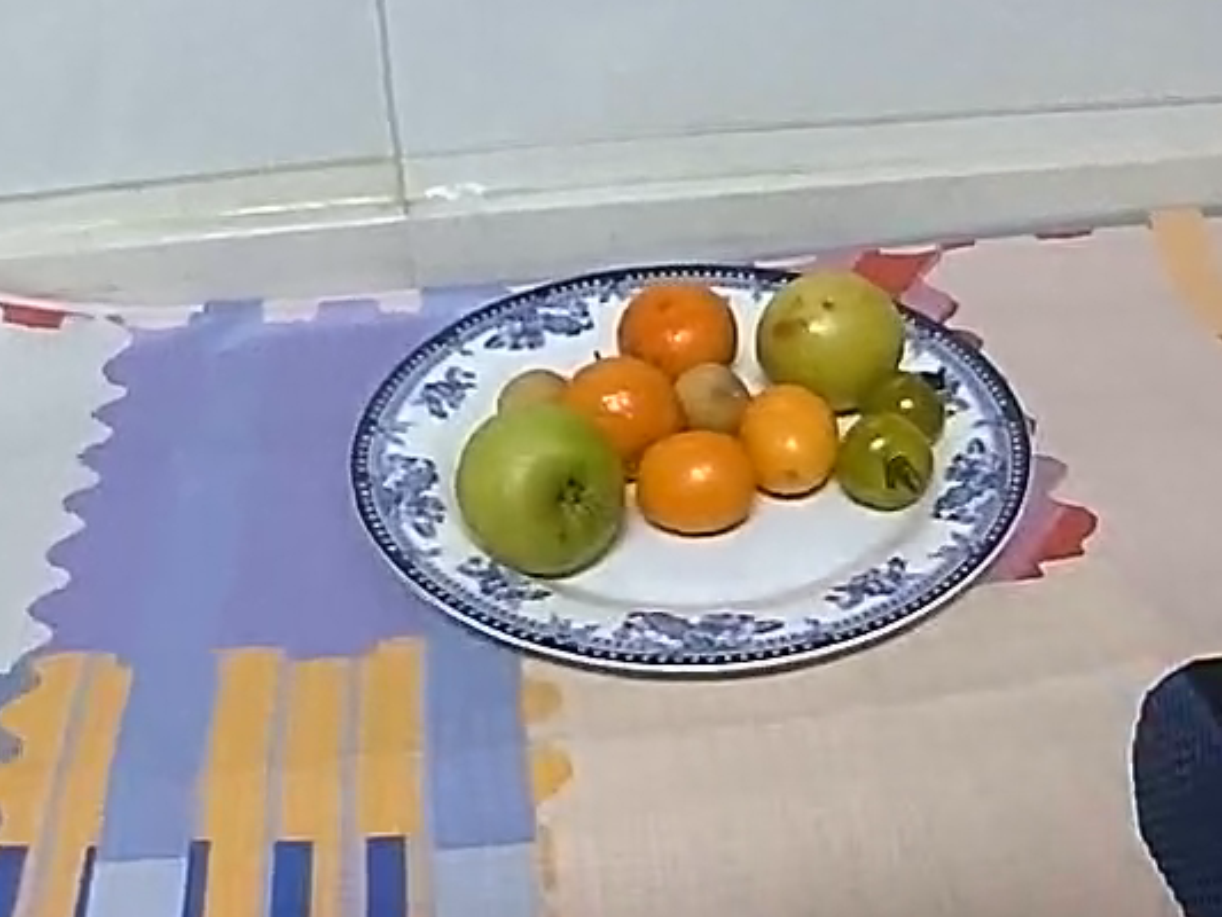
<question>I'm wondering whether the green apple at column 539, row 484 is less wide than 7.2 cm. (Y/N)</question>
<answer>Y</answer>
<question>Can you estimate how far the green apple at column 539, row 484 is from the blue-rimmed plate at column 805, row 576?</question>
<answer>around 8.3 cm</answer>
